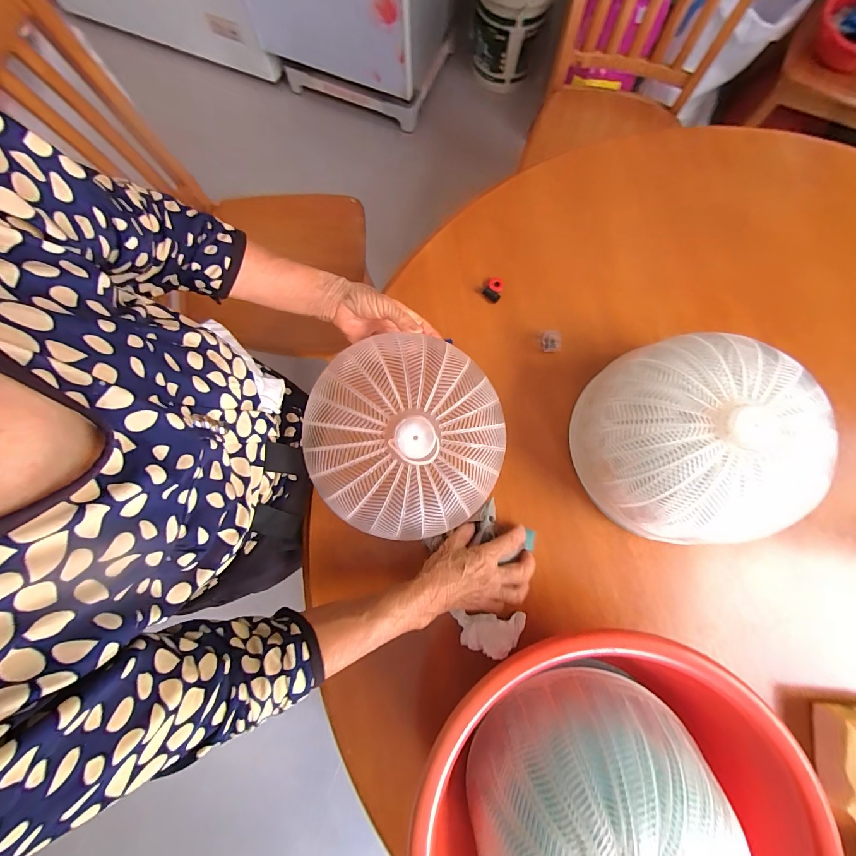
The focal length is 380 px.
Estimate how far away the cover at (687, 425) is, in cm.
42.0
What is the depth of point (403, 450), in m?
0.36
